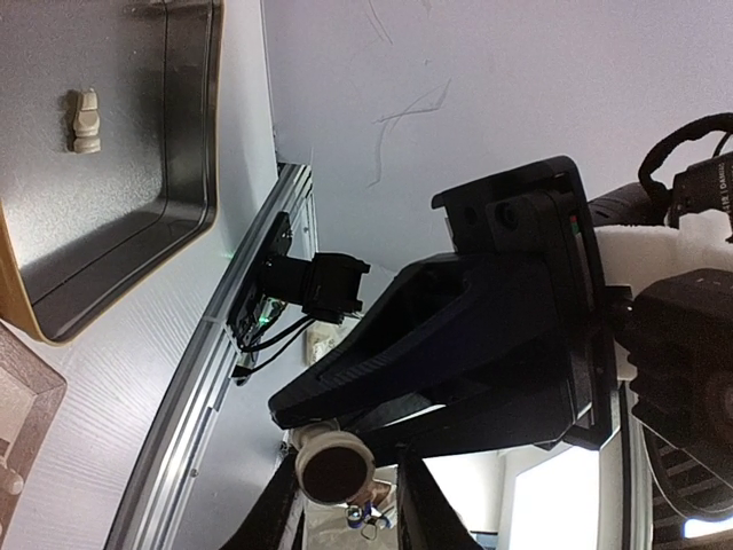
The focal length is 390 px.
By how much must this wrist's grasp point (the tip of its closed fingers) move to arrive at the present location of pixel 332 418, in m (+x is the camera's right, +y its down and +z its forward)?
(-0.006, -0.014, 0.002)

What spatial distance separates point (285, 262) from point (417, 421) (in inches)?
17.03

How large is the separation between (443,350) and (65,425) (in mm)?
272

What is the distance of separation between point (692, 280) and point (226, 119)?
405 mm

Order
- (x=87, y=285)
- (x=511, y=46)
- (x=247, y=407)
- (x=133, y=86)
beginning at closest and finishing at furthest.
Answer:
(x=87, y=285) → (x=133, y=86) → (x=511, y=46) → (x=247, y=407)

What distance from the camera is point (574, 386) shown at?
98 mm

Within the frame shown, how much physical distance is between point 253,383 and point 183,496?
0.753 feet

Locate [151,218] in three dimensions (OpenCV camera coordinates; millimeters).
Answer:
(-165, -41, 285)

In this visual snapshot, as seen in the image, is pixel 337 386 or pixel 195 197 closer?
pixel 337 386

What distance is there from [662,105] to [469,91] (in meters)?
0.27

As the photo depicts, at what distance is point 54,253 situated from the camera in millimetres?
190

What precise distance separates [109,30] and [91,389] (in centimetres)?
25.3

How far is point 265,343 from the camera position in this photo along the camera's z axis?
52.8 centimetres

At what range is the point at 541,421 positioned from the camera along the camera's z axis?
3.87 inches

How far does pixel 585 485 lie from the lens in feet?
8.28

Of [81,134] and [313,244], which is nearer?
[81,134]

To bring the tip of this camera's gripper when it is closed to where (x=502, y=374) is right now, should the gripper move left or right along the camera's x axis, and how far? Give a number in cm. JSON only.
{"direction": "right", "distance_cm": 4.3}

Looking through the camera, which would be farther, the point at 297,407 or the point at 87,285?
the point at 87,285

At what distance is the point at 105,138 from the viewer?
216 millimetres

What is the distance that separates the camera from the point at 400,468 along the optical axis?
87 millimetres

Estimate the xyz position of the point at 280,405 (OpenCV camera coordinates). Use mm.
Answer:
(-20, 36, 97)

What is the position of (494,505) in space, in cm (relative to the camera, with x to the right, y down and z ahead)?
(164.5, 281.2, 384.9)

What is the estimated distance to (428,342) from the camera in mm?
93

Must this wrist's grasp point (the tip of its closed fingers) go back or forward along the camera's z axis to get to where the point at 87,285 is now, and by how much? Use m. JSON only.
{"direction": "forward", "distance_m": 0.107}

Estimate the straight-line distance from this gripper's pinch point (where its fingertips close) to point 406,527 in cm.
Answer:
2.3

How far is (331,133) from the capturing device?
54.7 cm

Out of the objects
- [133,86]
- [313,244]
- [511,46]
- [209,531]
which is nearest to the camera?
[133,86]
